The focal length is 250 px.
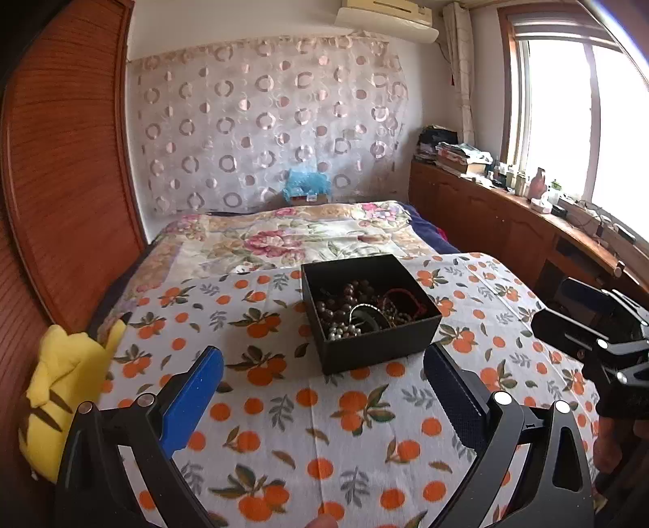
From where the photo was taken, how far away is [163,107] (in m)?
1.34

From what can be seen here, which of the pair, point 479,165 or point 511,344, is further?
point 479,165

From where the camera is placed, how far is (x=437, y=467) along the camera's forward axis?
0.15 m

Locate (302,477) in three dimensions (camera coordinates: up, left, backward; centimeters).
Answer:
(-16.6, 1.8, -15.6)

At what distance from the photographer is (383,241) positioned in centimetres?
112.9

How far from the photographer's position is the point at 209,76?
1.31m

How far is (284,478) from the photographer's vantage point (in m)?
0.15

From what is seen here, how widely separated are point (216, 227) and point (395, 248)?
0.92m

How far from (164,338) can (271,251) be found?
791 mm

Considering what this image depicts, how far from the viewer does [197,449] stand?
0.17m

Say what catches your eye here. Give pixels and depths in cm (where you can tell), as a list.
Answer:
- black open box (389, 345): 24.0 cm
- wooden wardrobe (61, 163)
- floral bedspread (292, 236): 117.5 cm
- orange-print cloth (308, 431): 19.5 cm
- yellow plush toy (69, 390)

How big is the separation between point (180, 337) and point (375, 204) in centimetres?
141.5

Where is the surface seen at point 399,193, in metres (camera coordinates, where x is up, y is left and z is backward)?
(0.779, -0.712, -2.202)

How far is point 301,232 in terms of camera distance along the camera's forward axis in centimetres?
120.3

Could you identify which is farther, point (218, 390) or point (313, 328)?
point (313, 328)

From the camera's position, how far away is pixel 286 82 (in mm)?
1502

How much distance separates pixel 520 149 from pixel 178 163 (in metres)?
2.77
